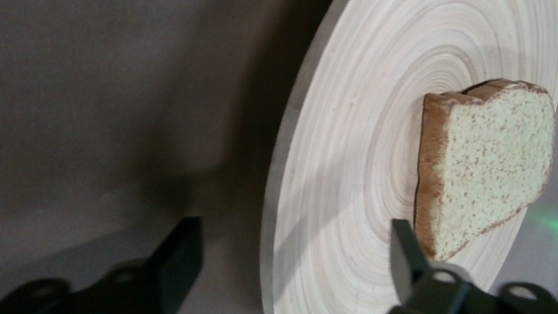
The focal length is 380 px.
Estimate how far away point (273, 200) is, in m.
0.131
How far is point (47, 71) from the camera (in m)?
0.109
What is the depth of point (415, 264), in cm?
12.1
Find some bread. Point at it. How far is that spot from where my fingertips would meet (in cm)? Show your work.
Where the fingertips would meet: pixel (295, 246), depth ~ 16.4 cm
Bread: pixel (486, 149), depth ~ 26.6 cm
Ahead = object depth - fingertip depth = 26.6 - 16.4 = 10.2 cm
Right of the fingertips ~ 12.7 cm
Down from the fingertips ~ -2.9 cm
Total distance = sqrt(ahead**2 + right**2 + down**2) = sqrt(10.2**2 + 12.7**2 + (-2.9)**2) = 16.5 cm
